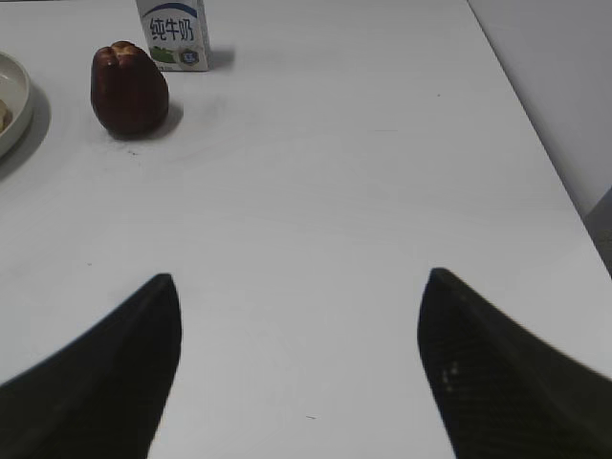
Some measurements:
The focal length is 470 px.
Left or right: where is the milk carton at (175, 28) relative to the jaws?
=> Left.
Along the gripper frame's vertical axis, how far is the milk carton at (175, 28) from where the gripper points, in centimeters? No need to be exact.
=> Up: 5 centimeters.
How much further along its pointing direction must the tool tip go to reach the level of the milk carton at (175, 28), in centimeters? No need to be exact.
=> About 39 centimeters.
